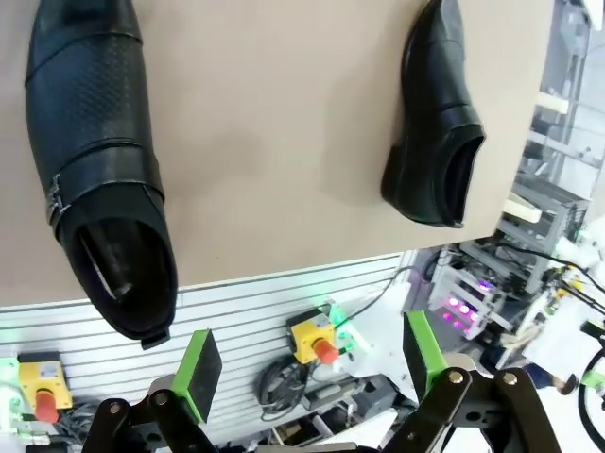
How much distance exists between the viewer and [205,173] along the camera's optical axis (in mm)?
285

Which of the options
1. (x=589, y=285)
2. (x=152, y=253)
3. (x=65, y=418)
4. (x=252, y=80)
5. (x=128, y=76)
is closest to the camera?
(x=128, y=76)

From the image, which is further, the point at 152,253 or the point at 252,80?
the point at 252,80

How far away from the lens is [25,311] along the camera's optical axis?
35.7 cm

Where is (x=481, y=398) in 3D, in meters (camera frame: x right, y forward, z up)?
(0.054, 0.087, -0.051)

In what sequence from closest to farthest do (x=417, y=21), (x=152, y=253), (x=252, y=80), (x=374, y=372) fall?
(x=152, y=253), (x=252, y=80), (x=417, y=21), (x=374, y=372)

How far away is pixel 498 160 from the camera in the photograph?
0.547 metres

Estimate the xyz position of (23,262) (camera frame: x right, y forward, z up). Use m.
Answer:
(-0.242, 0.222, -0.026)

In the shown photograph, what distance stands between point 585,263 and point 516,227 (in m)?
0.559

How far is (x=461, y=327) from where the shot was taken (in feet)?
8.093

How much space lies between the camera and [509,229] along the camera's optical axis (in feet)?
6.706

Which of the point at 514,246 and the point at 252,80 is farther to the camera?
the point at 514,246

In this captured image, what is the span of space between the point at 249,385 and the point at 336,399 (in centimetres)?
26.6

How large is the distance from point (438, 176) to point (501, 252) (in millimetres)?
2357

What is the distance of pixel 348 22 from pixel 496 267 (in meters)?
2.343

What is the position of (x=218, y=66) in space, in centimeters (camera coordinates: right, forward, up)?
(-6.9, 24.6, 13.3)

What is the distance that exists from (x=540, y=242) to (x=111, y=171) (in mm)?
2354

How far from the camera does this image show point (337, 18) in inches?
10.82

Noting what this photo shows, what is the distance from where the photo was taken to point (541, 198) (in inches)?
75.57

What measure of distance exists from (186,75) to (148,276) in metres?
0.153

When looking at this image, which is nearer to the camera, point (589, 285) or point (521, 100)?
point (521, 100)

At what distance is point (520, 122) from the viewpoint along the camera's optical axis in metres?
0.537

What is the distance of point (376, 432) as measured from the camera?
100.4cm
